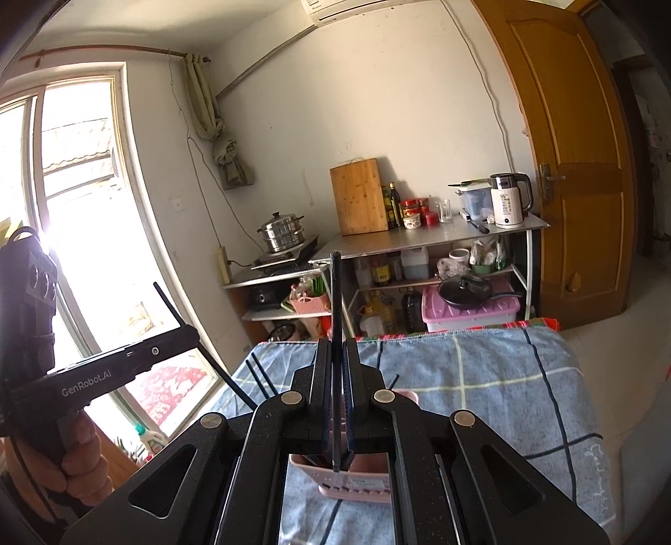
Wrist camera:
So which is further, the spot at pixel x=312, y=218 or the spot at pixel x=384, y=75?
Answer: the spot at pixel x=312, y=218
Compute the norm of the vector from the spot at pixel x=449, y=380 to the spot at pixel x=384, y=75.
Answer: 5.3 ft
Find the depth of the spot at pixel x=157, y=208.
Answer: 3.8 ft
